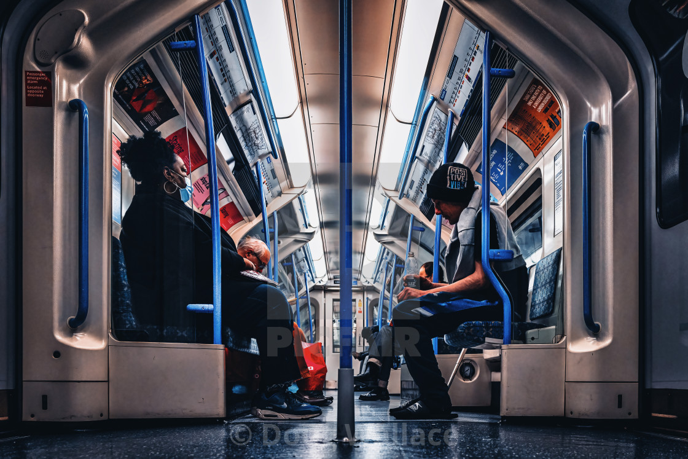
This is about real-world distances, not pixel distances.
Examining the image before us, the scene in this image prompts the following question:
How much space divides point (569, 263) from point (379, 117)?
2565 mm

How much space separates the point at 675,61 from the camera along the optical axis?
7.86 ft

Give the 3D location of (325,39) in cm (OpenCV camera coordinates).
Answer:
(-12, -125, 374)

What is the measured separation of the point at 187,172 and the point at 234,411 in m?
1.33

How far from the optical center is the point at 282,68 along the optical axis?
418cm

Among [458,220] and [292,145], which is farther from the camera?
[292,145]

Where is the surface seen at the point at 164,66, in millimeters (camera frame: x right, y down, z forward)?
(-1070, -976, 3408)

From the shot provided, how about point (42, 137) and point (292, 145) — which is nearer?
point (42, 137)

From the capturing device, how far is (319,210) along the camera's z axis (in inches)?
313

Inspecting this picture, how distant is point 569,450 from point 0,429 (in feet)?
6.95

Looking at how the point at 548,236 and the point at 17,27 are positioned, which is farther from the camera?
the point at 548,236

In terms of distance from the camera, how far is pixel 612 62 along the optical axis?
2.66m

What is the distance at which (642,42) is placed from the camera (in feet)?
8.39

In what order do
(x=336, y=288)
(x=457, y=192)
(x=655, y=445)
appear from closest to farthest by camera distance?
(x=655, y=445), (x=457, y=192), (x=336, y=288)

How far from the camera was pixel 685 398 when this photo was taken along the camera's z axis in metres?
2.26

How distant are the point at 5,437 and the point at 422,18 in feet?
10.2

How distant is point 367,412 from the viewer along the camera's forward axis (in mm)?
3391

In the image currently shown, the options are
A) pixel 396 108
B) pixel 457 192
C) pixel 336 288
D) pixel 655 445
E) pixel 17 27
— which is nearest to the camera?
pixel 655 445

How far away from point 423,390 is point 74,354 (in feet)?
5.38

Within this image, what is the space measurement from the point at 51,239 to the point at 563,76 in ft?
8.08

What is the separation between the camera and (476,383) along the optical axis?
3744mm

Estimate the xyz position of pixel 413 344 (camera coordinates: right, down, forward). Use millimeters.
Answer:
(352, 580, 2881)

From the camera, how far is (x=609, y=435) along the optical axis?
2.25 m
